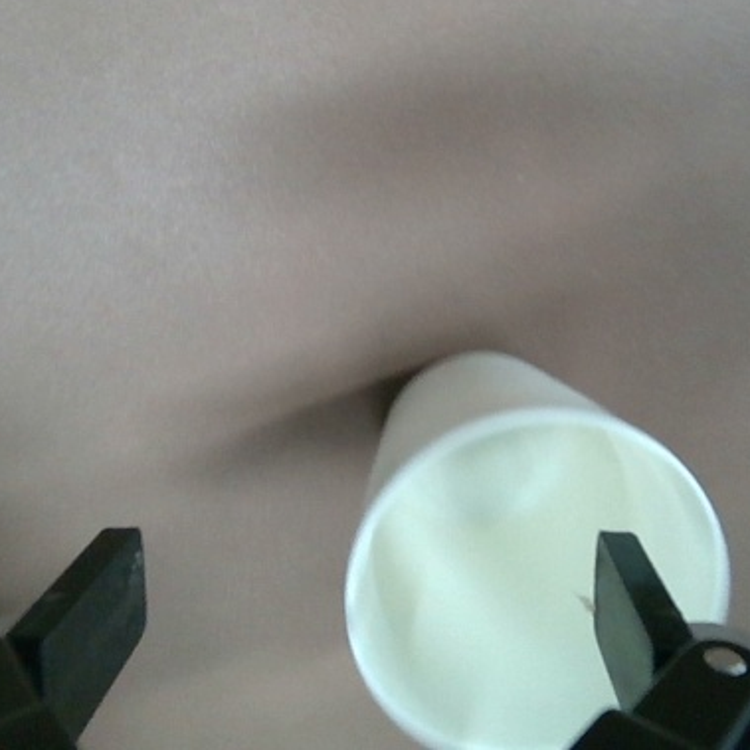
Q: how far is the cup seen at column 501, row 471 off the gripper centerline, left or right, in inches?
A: 1.4 inches right, more or less.
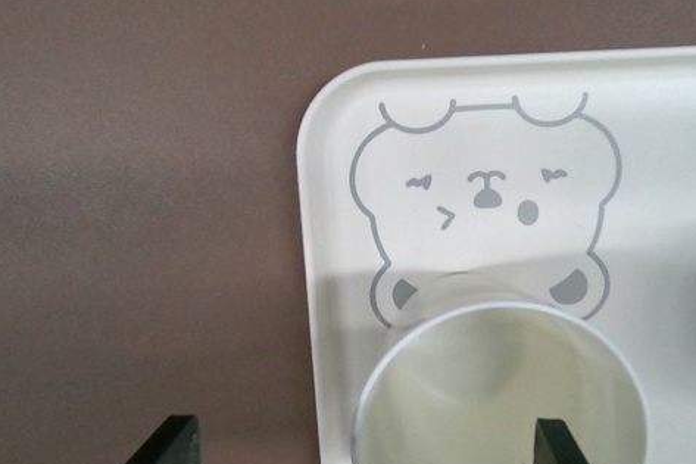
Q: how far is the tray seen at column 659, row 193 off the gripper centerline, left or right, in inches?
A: 4.4 inches right, more or less.
